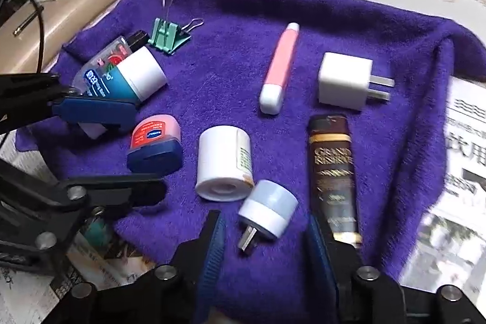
<question>To slide the dark tube away from the white roll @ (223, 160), which way do I push it, right or left, from the camera's view?
Options: right | left</question>
<answer>right</answer>
<question>Horizontally in the camera view, the space between the dark tube and the white roll lies on which side of the white roll, right or left?
Options: left | right</question>
<answer>right</answer>
